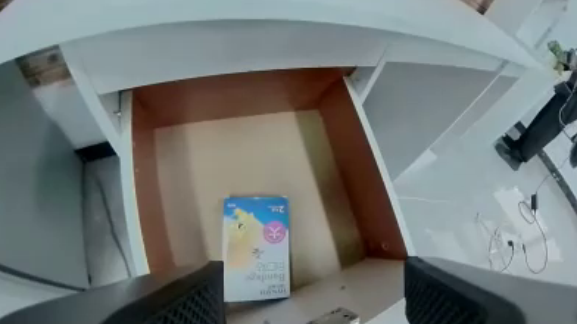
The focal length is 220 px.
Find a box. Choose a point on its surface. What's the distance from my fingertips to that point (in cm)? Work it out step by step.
Where the fingertips would meet: pixel (331, 255), depth ≈ 11.0 cm
Box: pixel (255, 246), depth ≈ 26.8 cm
Ahead = object depth − fingertip depth = 26.8 − 11.0 = 15.8 cm
Right of the fingertips ≈ -8.7 cm
Down from the fingertips ≈ 6.7 cm
Straight-line distance = √(ahead² + right² + down²) = √(15.8² + (-8.7)² + 6.7²) = 19.2 cm
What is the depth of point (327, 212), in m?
0.34
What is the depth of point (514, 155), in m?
1.45
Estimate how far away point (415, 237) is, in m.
0.88
